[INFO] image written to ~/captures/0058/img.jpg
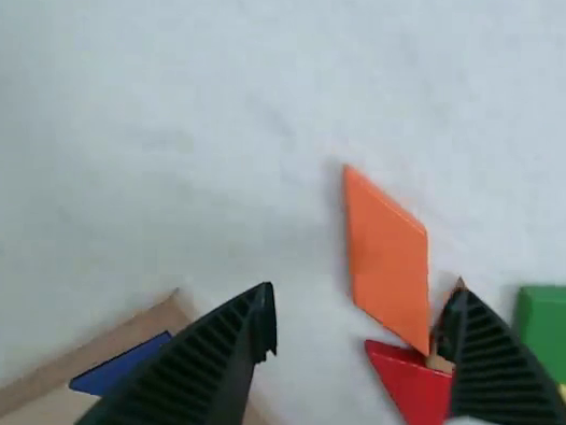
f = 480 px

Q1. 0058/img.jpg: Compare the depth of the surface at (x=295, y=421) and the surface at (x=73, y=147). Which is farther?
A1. the surface at (x=295, y=421)

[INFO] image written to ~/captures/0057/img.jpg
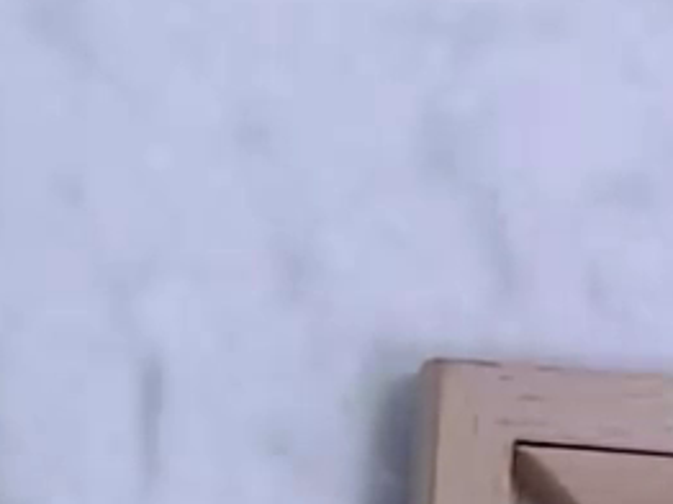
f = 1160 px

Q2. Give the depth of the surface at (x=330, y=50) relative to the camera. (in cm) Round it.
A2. 16 cm

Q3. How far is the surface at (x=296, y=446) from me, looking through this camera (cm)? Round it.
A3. 15 cm

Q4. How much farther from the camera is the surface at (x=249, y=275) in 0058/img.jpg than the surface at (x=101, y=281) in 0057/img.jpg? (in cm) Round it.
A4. 3 cm

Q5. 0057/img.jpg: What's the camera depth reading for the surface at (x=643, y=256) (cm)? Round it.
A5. 16 cm

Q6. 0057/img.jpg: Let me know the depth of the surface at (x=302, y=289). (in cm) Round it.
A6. 15 cm

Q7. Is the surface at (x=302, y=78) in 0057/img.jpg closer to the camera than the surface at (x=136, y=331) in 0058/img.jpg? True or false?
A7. true

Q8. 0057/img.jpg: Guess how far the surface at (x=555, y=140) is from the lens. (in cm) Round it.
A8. 16 cm

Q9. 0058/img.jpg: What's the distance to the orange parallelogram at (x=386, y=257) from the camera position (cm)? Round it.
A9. 16 cm

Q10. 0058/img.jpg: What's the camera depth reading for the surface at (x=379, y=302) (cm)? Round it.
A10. 17 cm

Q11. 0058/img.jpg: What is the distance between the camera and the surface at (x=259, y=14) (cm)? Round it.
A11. 15 cm

